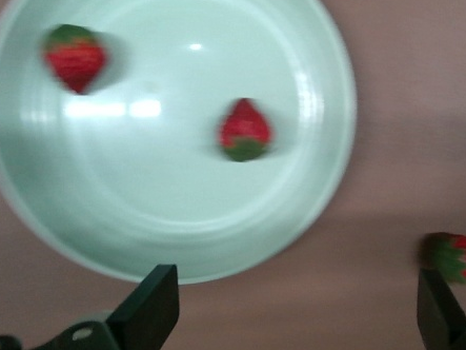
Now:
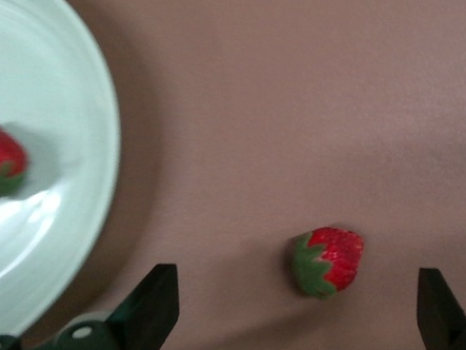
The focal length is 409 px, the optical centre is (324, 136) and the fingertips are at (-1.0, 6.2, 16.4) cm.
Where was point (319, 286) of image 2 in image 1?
[455, 276]
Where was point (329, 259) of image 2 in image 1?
out of view
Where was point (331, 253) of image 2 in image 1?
out of view
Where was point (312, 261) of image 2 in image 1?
[456, 260]
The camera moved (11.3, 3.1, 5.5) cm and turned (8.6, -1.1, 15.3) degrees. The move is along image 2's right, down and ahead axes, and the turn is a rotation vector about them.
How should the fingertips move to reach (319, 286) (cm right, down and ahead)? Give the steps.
Match in image 1: (455, 276)
Lens distortion: small
With the camera's turn undone = (455, 276) rotated by (-8.6, 1.1, -15.3) degrees = (515, 305)
Parallax in x = 515 − 319 = 196 px
Pixels from centre = 515 − 324 = 191 px
Depth = (focal length × move right − pixels from centre × move ahead) / parallax = (409 × 11.3 − 191 × 5.5) / 196 = (4621.7 − 1050.5) / 196 = 3571.2 / 196 = 18.2 cm
Right of the camera = (x − centre x) × depth / focal length = (319 − 324) × 18.2 / 409 = -0.2 cm
Down from the camera = (y − centre y) × depth / focal length = (286 − 136) × 18.2 / 409 = 6.7 cm
Offset = (right, down, depth) − fingertips = (-0.2, 6.7, 18.2) − (-1.0, 6.2, 16.4) = (0.8, 0.5, 1.8) cm
If I closed now, would that point be between the fingertips? no
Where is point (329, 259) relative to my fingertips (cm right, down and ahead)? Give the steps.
Match in image 1: out of view, so can't triangulate
Estimated depth ≈ 18.1 cm
Right of the camera = (x − centre x) × depth / focal length = (329 − 324) × 18.1 / 409 = 0.2 cm
Down from the camera = (y − centre y) × depth / focal length = (259 − 136) × 18.1 / 409 = 5.4 cm
Offset = (right, down, depth) − fingertips = (0.2, 5.4, 18.1) − (-1.0, 6.2, 16.4) = (1.2, -0.8, 1.7) cm
If I closed now, would that point be between the fingertips? no
